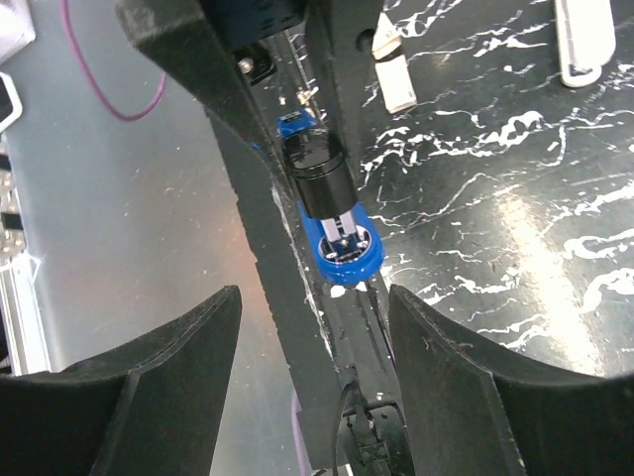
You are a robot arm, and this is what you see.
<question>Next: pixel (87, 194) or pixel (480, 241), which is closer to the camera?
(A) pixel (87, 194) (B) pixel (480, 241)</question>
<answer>(B) pixel (480, 241)</answer>
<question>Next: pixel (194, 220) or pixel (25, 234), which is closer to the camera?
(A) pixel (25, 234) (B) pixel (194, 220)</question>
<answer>(B) pixel (194, 220)</answer>
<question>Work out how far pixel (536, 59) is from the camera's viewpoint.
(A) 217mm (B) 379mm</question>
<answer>(B) 379mm</answer>
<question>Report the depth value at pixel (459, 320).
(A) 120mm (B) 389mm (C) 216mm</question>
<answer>(B) 389mm</answer>
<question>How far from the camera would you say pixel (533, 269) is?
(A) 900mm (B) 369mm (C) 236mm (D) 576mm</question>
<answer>(B) 369mm</answer>
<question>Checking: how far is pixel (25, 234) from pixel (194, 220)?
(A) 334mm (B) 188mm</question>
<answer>(A) 334mm</answer>
